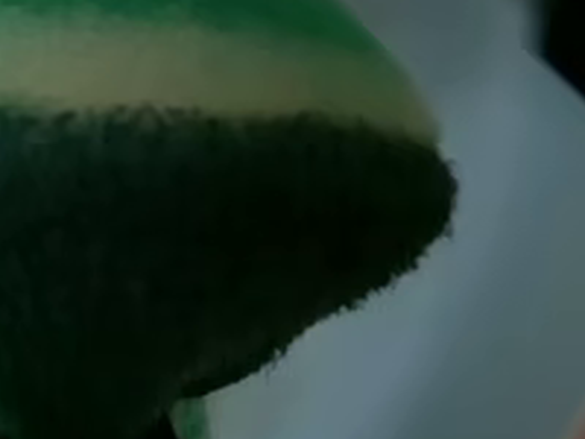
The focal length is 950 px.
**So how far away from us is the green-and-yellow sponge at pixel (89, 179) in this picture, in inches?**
That's 2.7 in.

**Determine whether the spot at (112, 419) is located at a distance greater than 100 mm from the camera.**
No

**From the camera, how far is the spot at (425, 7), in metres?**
The spot at (425, 7) sits about 0.107 m away.

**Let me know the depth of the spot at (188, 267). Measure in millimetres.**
About 72 mm.

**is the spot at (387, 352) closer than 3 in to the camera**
No

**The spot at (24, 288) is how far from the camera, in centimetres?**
7.0 cm from the camera.

